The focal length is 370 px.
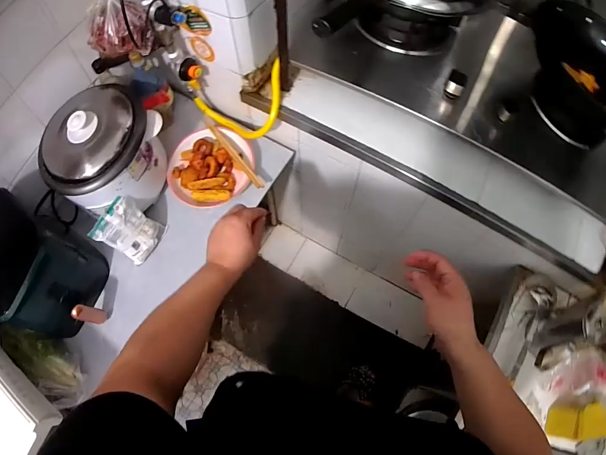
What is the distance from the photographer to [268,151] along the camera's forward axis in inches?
33.40

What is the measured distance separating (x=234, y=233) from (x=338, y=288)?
0.924 meters

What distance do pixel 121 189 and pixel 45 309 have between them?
34.4cm

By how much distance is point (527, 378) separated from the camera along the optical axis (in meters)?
0.634

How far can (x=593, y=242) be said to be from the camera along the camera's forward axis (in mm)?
600

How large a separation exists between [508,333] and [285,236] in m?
0.934

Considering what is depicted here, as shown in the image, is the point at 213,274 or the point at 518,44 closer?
the point at 213,274

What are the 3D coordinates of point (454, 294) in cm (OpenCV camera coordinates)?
(17.7, 8.2, 39.9)

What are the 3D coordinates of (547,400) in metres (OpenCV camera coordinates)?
(0.533, 0.403, 0.610)

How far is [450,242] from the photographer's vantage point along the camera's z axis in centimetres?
86.8

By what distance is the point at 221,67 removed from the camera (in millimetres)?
707

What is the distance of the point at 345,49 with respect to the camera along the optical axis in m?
0.805

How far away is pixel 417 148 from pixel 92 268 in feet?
2.411

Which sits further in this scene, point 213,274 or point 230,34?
point 230,34

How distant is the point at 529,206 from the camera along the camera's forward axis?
25.14 inches

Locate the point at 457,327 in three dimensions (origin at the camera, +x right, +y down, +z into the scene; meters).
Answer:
(0.176, 0.119, 0.385)

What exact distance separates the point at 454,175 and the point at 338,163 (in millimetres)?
263

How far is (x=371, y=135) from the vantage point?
70.2 centimetres

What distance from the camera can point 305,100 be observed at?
28.32 inches

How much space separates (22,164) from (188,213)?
40.6 centimetres
